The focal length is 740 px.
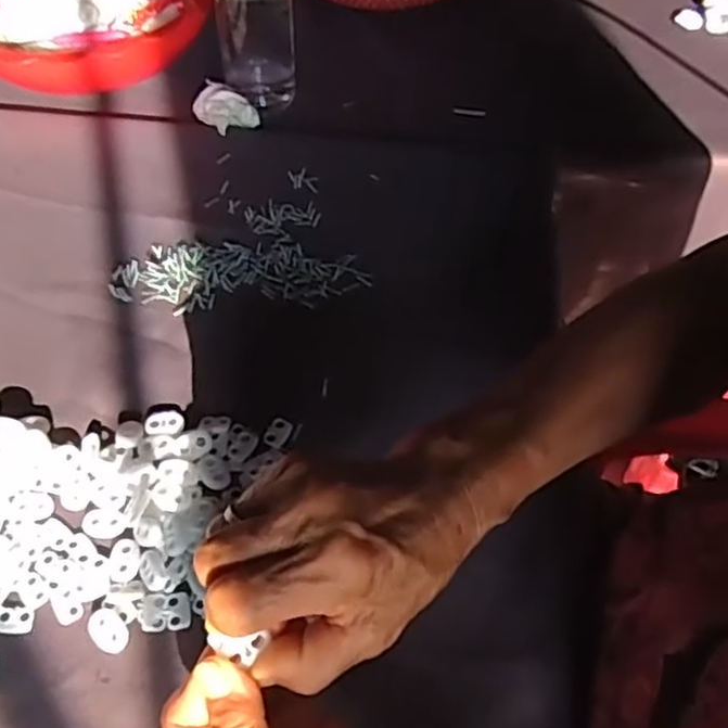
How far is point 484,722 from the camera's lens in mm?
345

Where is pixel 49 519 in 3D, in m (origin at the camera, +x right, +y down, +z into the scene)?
(-0.171, 0.085, 0.395)

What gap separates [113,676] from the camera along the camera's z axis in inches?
13.82

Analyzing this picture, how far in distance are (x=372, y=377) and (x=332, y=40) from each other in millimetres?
357

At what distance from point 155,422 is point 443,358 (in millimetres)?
176

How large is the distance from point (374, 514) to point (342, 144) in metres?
0.382

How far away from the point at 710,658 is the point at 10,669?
12.28 inches

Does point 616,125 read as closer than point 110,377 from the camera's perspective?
No

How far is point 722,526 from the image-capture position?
0.279 metres

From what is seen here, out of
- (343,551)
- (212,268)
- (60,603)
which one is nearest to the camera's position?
(343,551)

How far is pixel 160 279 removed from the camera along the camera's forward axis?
491 mm

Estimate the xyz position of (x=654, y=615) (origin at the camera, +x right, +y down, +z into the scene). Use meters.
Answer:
(0.127, 0.110, 0.325)

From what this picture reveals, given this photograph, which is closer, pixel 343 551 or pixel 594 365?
pixel 343 551

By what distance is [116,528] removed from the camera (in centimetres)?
39.1

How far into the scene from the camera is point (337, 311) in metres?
0.483

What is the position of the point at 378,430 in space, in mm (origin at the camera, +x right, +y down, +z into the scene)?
(8, 39, 429)

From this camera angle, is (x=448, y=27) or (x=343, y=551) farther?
(x=448, y=27)

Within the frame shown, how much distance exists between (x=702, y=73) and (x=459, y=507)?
53.8 centimetres

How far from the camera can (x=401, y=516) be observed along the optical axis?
276 mm

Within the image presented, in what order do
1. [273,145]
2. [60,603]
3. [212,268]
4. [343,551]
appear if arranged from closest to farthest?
[343,551], [60,603], [212,268], [273,145]

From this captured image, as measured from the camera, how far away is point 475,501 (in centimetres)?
30.1

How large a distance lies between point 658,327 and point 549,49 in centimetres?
40.1

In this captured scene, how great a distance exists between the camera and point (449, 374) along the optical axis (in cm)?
44.8
